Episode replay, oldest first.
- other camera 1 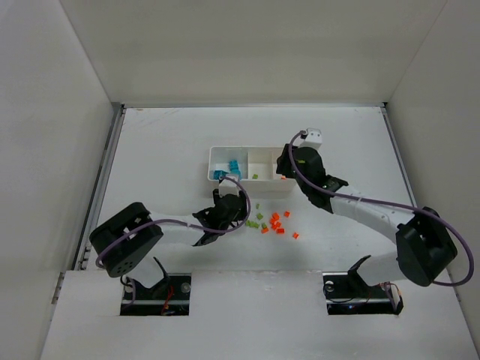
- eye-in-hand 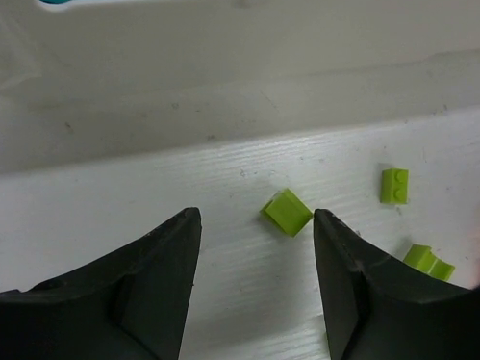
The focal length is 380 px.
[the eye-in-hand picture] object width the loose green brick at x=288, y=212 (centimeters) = 1.7
